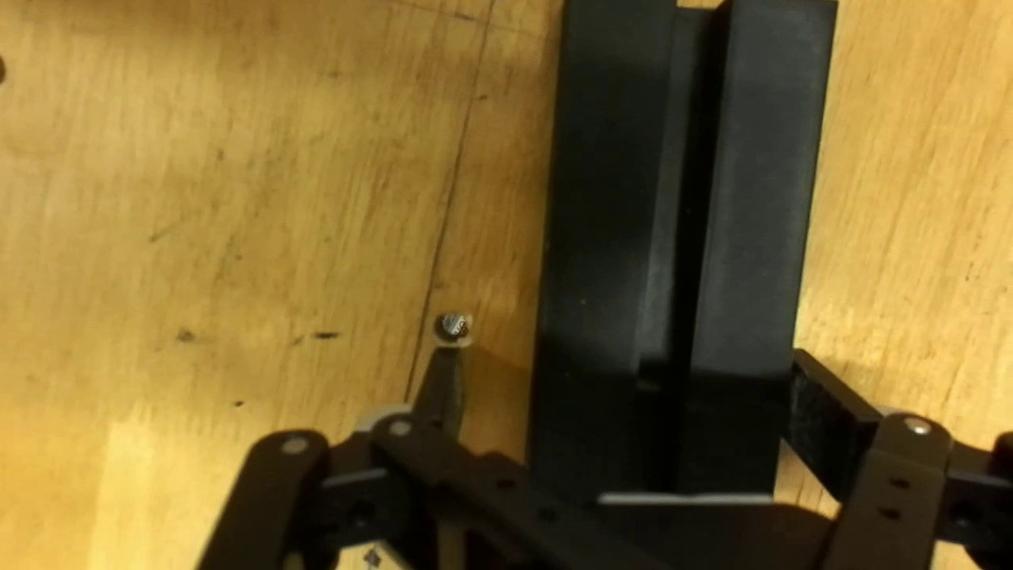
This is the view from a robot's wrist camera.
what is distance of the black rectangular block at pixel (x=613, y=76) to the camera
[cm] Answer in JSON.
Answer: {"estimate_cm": 14.0}
